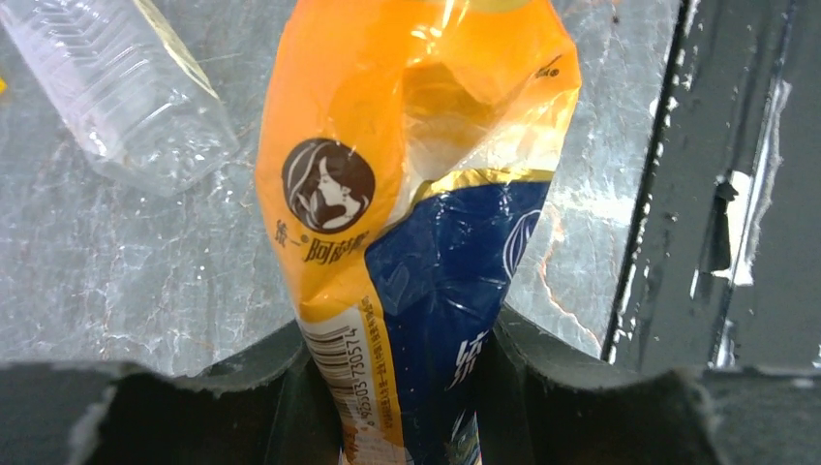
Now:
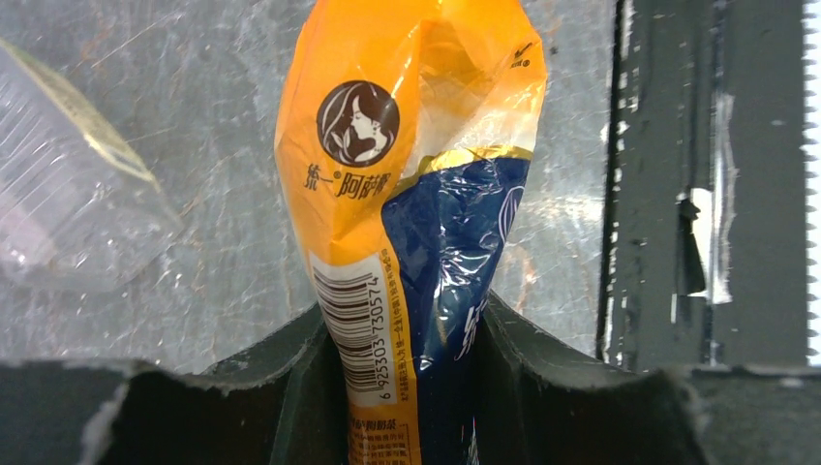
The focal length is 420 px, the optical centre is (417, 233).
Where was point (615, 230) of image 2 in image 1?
[648, 201]
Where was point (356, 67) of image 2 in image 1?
moved
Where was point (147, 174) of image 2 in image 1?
[213, 92]
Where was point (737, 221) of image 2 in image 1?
[772, 208]
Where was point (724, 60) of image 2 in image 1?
[789, 47]
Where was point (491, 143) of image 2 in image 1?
moved
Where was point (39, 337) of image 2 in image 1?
[101, 231]
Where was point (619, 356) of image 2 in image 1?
[632, 320]
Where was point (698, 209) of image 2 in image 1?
[736, 192]
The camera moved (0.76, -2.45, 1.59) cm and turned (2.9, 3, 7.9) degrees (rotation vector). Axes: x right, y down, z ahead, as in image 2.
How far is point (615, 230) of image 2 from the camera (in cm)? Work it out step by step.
In image 1: (648, 201)
Lens distortion: small
With the camera's turn undone = (648, 201) rotated by (-2.9, -3, -7.9) degrees = (614, 194)
Disparity in y = 194 - 230 = -36 px
Pixels from centre = 194 - 233 = -39 px
Depth = (focal length * move down - pixels from centre * move ahead) / disparity = (420 * (-2.45) - (-39) * 1.59) / (-36) = (-1029 - (-62.01)) / (-36) = -966.99 / (-36) = 26.9 cm
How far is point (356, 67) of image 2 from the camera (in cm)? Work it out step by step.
In image 1: it moved, so can't triangulate
Depth ≈ 6.3 cm
